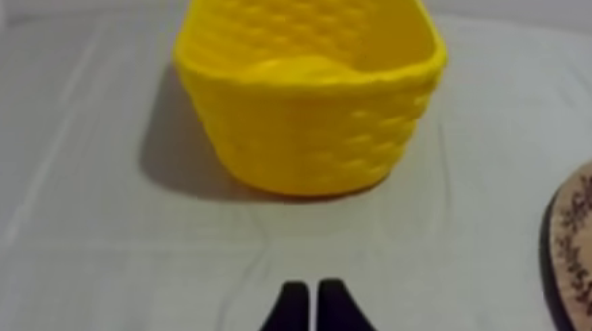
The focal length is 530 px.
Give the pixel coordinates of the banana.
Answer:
(306, 72)

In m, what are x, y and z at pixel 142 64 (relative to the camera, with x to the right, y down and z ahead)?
(-0.171, -0.115, 0.562)

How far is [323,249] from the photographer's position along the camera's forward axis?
0.36 meters

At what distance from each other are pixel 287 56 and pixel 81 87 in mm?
224

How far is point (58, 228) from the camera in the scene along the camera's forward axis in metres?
0.37

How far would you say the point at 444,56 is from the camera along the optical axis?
35.0 centimetres

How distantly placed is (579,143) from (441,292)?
0.26 metres

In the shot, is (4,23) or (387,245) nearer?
(387,245)

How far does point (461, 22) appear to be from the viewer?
0.68 metres

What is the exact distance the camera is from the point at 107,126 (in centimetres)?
47.1

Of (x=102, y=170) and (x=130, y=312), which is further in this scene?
(x=102, y=170)

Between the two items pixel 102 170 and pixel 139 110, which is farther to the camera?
pixel 139 110

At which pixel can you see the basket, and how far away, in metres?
(312, 149), 0.354 metres

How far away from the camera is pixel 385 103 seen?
33.4 cm

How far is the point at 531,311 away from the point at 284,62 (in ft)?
1.12

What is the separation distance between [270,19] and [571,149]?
1.061ft

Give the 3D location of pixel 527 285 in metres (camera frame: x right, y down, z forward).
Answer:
(0.164, 0.083, 0.337)

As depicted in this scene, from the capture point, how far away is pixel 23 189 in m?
0.40

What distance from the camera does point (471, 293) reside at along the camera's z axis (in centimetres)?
33.3
